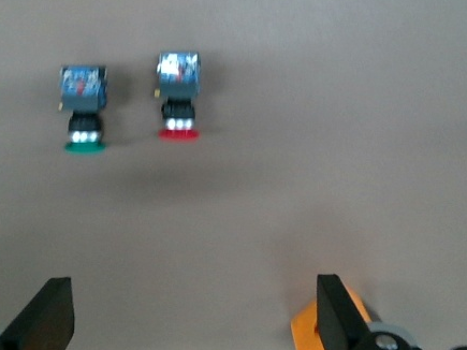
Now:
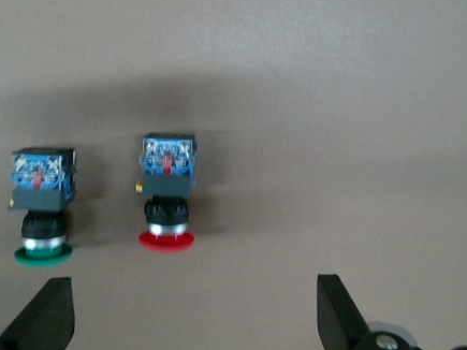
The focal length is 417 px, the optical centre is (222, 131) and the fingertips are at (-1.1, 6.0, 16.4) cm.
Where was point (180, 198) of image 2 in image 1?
[188, 100]
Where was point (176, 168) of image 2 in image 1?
[185, 76]
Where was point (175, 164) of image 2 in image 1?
[184, 74]
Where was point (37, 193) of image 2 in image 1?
[79, 99]
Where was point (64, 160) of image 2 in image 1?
[100, 73]
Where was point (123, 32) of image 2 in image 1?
out of view
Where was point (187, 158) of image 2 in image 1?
[193, 69]
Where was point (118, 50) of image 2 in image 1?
out of view
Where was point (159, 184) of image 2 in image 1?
[172, 89]
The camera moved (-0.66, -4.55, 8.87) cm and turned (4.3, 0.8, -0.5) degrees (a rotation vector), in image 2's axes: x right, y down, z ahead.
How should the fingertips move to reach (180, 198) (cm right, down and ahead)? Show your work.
In image 1: (188, 100)
Lens distortion: small
Without the rotation = (188, 100) rotated by (-4.3, -0.8, 0.5) degrees = (182, 131)
Disparity in y = 131 - 198 = -67 px
Pixels from centre = 131 - 131 = 0 px
Depth = (focal length * move down - pixels from centre * move ahead) / disparity = (417 * (-4.55) - 0 * 8.87) / (-67) = (-1897.35 - 0) / (-67) = -1897.35 / (-67) = 28.3 cm
Right of the camera = (x - centre x) * depth / focal length = (180 - 222) * 28.3 / 417 = -2.9 cm
Down from the camera = (y - centre y) * depth / focal length = (198 - 131) * 28.3 / 417 = 4.5 cm
From the fingertips = (right, down, depth) - fingertips = (-2.9, 4.5, 28.3) - (-1.1, 6.0, 16.4) = (-1.8, -1.5, 11.9) cm
If I closed now, would that point be between the fingertips? no
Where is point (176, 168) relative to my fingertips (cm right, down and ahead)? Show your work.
In image 1: (185, 76)
Lens distortion: small
Without the rotation = (185, 76) rotated by (-4.3, -0.8, 0.5) degrees = (180, 107)
Disparity in y = 107 - 168 = -61 px
Pixels from centre = 107 - 131 = -24 px
Depth = (focal length * move down - pixels from centre * move ahead) / disparity = (417 * (-4.55) - (-24) * 8.87) / (-61) = (-1897.35 - (-212.88)) / (-61) = -1684.47 / (-61) = 27.6 cm
Right of the camera = (x - centre x) * depth / focal length = (176 - 222) * 27.6 / 417 = -3.0 cm
Down from the camera = (y - centre y) * depth / focal length = (168 - 131) * 27.6 / 417 = 2.4 cm
From the fingertips = (right, down, depth) - fingertips = (-3.0, 2.4, 27.6) - (-1.1, 6.0, 16.4) = (-1.9, -3.6, 11.2) cm
If I closed now, would that point be between the fingertips? no
